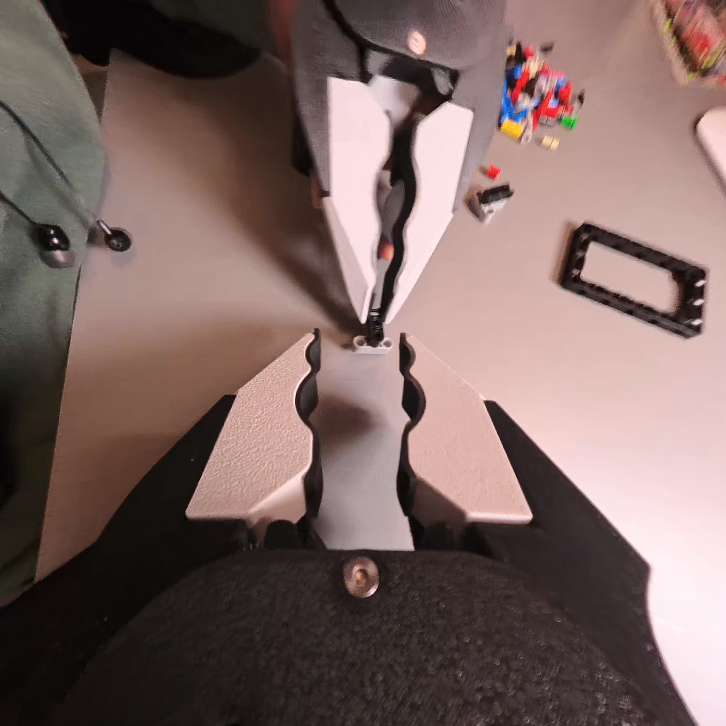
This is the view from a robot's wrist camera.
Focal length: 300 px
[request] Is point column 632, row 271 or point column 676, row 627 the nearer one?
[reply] Point column 676, row 627.
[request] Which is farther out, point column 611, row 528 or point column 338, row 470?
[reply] Point column 338, row 470.
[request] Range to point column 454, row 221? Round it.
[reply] 9 in.
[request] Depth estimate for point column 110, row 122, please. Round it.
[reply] 9 in.
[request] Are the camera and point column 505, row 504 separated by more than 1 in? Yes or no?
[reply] Yes.
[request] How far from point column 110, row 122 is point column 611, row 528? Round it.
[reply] 14 in.
